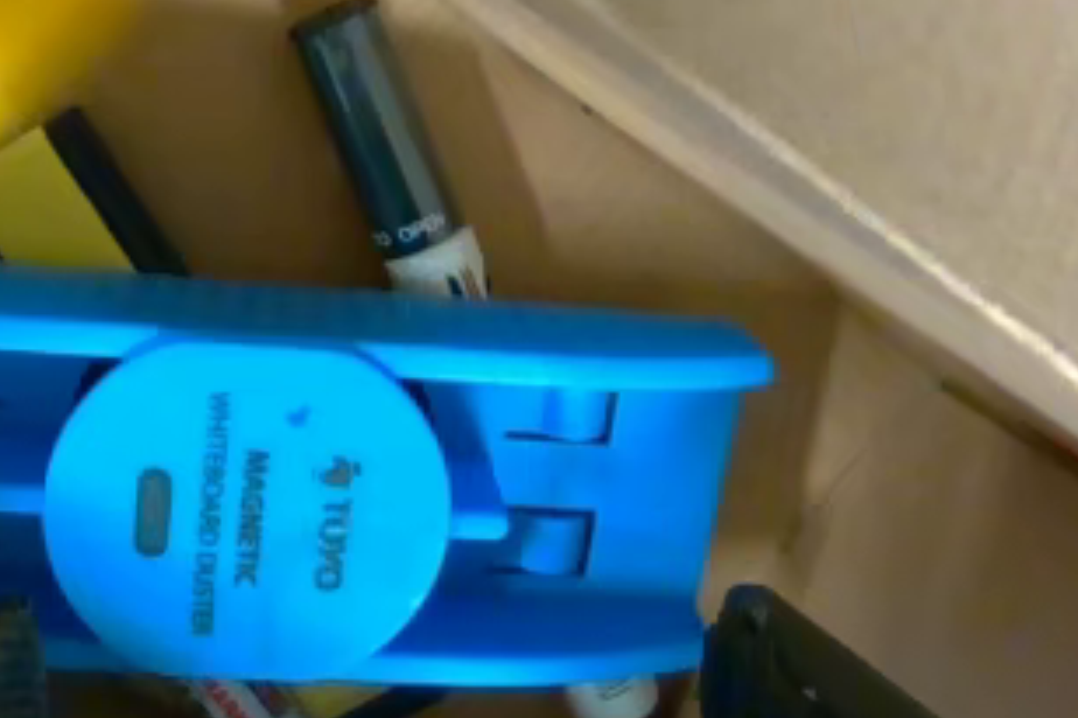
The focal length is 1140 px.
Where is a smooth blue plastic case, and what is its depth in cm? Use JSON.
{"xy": [292, 485], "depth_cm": 14.9}
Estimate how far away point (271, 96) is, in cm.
17.9
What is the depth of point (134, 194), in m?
0.18
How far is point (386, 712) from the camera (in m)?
0.20
